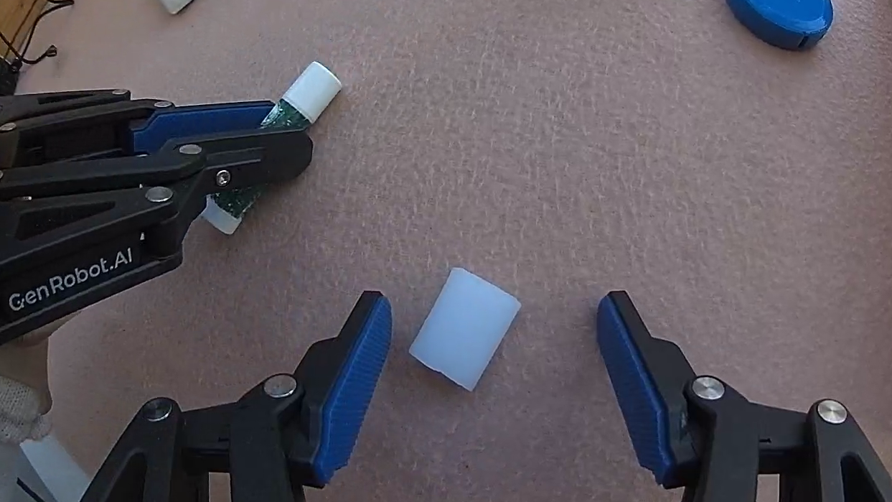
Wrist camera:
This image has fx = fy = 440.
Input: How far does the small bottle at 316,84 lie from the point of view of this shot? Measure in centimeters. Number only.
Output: 14.7
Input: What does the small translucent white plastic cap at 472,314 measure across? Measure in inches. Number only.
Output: 0.8
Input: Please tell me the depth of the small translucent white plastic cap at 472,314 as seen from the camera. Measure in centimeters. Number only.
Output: 11.7
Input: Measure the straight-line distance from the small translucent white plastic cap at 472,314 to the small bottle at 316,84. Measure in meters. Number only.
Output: 0.096
